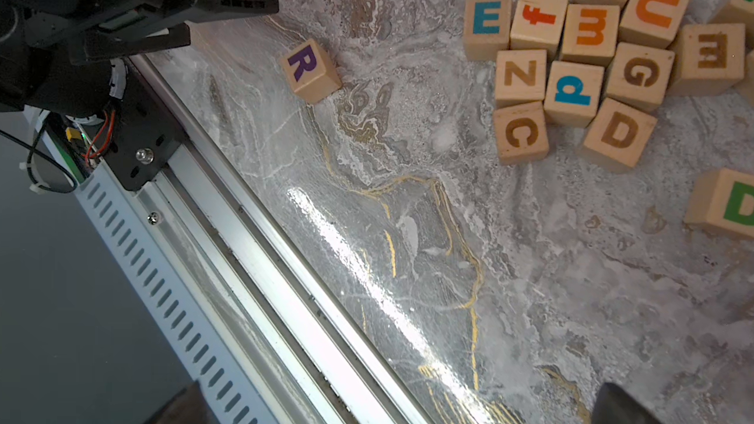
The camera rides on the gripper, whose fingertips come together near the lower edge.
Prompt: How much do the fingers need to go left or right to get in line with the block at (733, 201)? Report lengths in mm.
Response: 180 mm right.

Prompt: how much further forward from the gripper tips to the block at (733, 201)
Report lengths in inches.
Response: About 4.8 in.

